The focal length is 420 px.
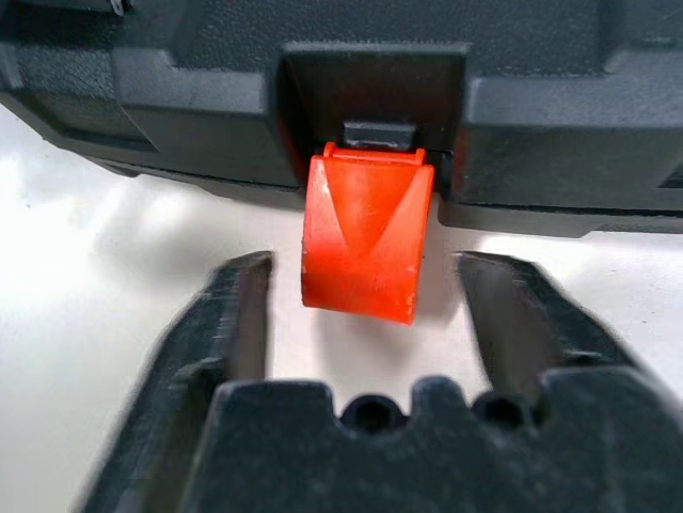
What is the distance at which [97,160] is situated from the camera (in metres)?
0.130

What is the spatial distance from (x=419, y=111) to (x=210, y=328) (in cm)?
5.4

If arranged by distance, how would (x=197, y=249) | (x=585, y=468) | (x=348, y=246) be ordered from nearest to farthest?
(x=585, y=468)
(x=348, y=246)
(x=197, y=249)

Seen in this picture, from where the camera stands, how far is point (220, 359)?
0.063 meters

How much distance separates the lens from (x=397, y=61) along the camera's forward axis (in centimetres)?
6.8

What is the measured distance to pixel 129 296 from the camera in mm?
130

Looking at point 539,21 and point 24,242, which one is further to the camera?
point 24,242

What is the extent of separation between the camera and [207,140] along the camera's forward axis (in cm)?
8.3

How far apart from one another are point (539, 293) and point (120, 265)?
0.396 ft

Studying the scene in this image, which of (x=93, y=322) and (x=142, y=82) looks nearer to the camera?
(x=142, y=82)

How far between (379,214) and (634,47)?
47 mm

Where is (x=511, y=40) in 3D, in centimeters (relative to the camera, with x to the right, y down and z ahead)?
(2.6, -3.3, 6.4)

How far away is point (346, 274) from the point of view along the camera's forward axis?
0.092 m

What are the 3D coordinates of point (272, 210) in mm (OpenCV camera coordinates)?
(-20, -13, 127)

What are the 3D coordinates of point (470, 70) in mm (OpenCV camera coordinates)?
(20, -28, 64)

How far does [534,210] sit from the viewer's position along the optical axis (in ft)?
0.291

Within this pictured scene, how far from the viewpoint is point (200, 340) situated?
0.067 meters

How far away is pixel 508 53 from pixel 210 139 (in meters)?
0.055

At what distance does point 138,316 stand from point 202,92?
0.267 ft

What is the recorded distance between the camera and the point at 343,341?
0.113 meters

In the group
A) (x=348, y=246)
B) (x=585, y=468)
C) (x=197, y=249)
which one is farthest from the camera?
(x=197, y=249)

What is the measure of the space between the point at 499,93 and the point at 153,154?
7.6cm

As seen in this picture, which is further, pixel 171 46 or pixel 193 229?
pixel 193 229
